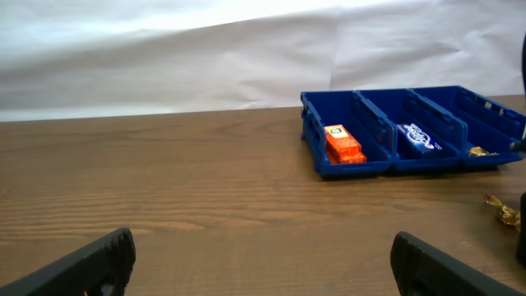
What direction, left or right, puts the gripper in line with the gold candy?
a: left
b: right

b

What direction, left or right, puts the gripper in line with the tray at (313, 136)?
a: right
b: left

a

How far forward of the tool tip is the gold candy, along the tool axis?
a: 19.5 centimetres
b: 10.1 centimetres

a

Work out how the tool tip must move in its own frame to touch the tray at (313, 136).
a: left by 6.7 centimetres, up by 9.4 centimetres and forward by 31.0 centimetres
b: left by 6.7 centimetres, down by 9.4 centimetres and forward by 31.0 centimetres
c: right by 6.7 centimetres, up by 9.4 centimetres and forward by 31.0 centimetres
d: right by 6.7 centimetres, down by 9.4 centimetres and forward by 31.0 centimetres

d

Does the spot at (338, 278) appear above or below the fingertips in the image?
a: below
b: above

a

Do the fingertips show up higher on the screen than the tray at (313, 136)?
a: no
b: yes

a

